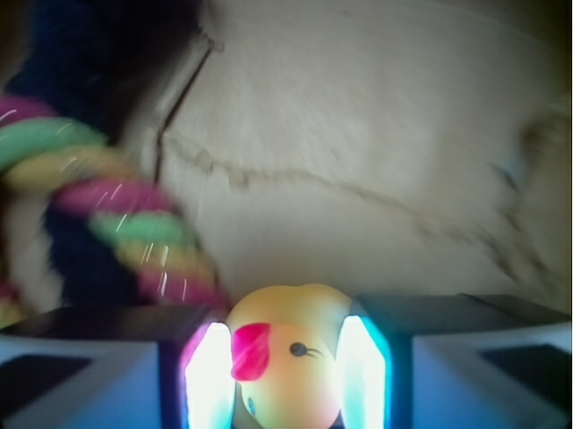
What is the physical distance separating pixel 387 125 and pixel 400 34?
3.1 cm

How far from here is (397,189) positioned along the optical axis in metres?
0.089

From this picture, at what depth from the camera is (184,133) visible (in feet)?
0.305

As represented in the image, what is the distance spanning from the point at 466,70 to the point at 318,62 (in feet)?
0.155

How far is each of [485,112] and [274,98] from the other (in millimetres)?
66

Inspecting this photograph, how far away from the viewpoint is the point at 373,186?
90 mm

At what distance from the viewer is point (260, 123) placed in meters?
0.093

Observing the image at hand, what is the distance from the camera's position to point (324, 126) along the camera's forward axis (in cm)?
9.2

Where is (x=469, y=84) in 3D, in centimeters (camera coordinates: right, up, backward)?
(6.2, 4.2, -8.8)

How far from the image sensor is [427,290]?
0.279 ft

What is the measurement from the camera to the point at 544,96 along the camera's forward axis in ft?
0.274

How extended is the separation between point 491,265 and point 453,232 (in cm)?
1.5

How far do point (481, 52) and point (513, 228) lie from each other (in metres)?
0.057

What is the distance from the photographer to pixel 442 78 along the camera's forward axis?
89 mm

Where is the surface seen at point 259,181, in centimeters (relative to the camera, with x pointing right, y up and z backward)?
(-0.4, 1.2, -9.2)

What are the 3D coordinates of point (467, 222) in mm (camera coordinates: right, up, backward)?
(59, -1, -86)

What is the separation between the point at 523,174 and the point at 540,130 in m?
0.015

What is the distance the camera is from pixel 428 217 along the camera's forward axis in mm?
88
